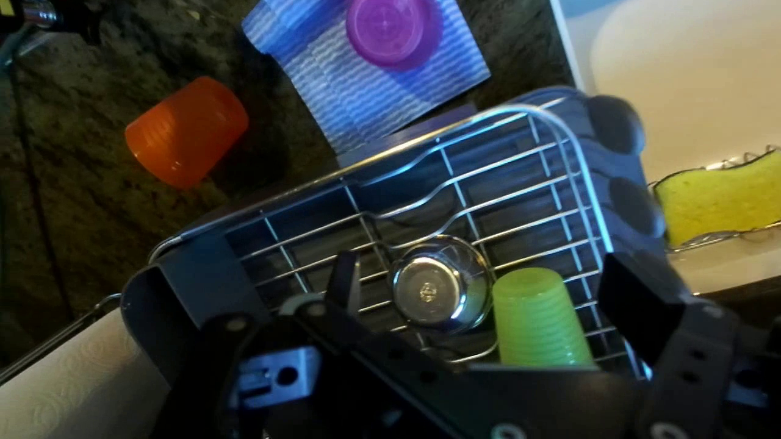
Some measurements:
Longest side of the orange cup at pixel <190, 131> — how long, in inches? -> 4.0
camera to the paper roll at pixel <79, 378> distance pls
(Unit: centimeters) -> 42.4
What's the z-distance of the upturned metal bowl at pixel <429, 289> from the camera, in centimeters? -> 34.3
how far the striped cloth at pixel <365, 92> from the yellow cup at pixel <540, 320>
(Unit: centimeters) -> 24.4
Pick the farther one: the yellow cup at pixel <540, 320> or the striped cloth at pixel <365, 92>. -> striped cloth
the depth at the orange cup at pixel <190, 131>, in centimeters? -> 38.4
